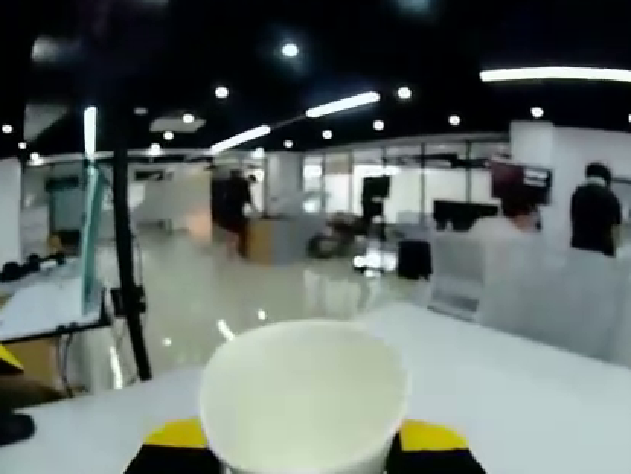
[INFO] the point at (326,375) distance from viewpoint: 10 cm
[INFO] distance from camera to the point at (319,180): 585 cm
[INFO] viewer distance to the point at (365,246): 557 cm
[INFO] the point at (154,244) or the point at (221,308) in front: the point at (221,308)
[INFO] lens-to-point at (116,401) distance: 43 cm
